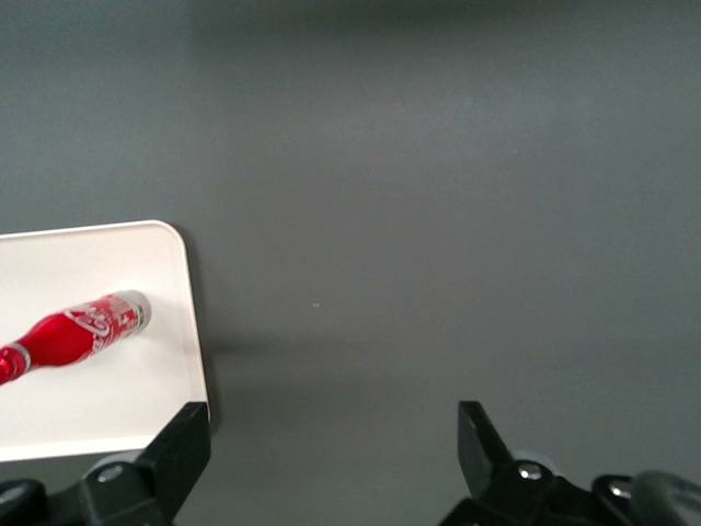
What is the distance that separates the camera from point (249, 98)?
1.521 ft

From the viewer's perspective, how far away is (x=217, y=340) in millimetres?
495

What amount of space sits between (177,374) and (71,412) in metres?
0.14

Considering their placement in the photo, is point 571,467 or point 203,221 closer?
point 203,221

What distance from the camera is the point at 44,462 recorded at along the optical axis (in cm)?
51.2

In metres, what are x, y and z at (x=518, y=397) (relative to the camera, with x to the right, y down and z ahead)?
(0.195, 0.160, 0.502)

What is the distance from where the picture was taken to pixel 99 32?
456 millimetres

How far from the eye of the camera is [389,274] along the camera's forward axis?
1.593 feet

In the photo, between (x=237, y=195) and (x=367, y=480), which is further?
(x=367, y=480)

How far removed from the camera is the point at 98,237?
48.0 centimetres

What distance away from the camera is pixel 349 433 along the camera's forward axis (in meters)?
0.51

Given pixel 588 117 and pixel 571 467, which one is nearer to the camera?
pixel 588 117

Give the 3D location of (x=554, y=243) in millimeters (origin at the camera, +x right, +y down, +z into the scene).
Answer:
(228, -23, 482)

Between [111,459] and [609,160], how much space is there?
2.244 feet

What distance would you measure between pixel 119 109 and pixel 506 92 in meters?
0.43

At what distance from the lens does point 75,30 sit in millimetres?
456

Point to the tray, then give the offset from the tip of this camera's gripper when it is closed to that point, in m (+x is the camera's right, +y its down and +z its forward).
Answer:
[122,407], offset (-0.271, 0.120, 0.349)

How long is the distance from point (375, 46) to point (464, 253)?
0.25 meters
